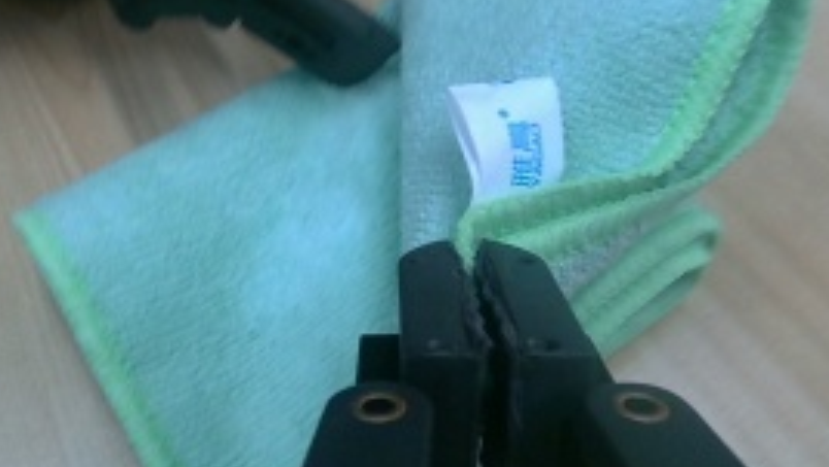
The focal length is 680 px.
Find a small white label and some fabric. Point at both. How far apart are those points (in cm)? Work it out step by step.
Small white label: at (505, 112), depth ~ 12.6 cm
Fabric: at (218, 248), depth ~ 16.5 cm
Offset in the image plane ~ 6.9 cm
Depth offset = 16.5 - 12.6 = 3.9 cm
Straight-line distance = sqrt(offset in the image plane**2 + depth offset**2) = sqrt(6.9**2 + 3.9**2) = 7.9 cm
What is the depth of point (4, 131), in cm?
21.1
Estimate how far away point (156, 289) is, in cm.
15.9
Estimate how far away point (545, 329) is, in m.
0.08
